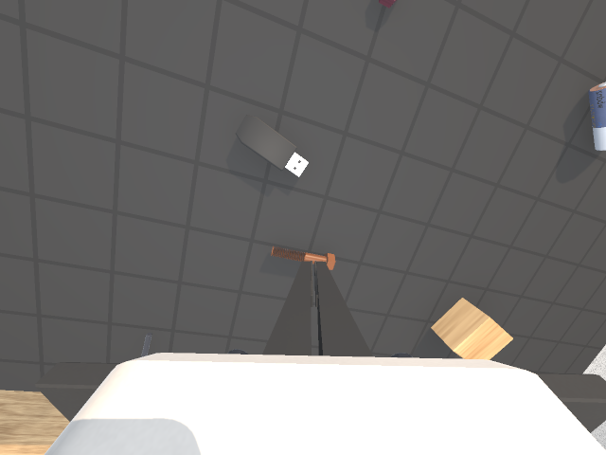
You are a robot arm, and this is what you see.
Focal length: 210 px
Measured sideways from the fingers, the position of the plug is 28 millimetres left.
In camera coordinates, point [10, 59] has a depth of 115 millimetres.
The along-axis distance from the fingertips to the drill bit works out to 22 millimetres.
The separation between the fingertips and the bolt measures 56 millimetres.
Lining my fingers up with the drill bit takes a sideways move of 134 millimetres left.
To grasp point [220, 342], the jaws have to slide left.
